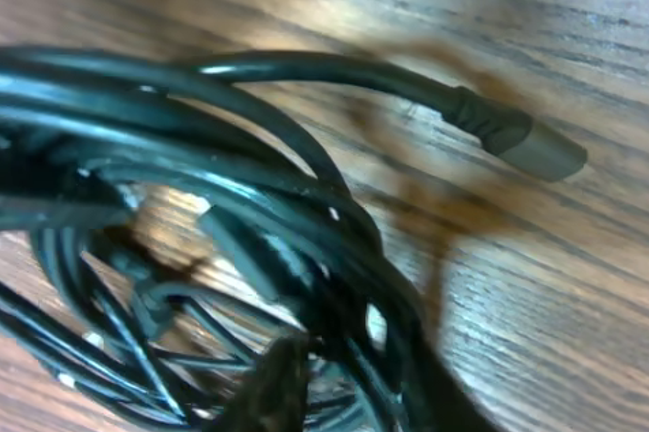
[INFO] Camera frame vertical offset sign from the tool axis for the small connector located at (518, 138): up
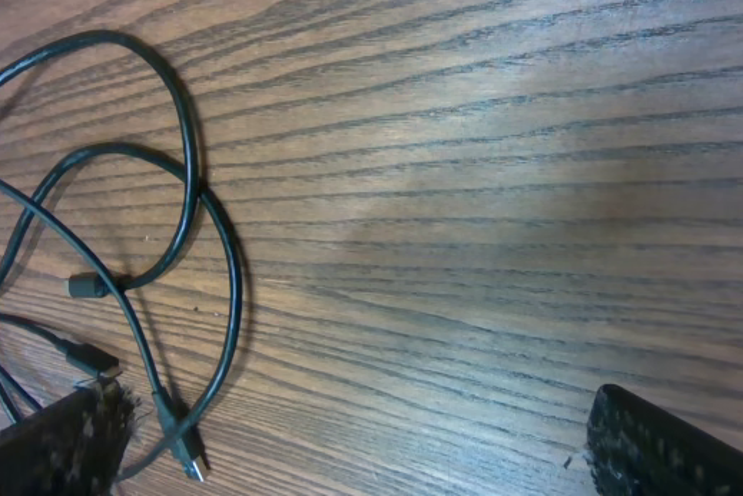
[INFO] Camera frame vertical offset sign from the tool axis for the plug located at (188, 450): down
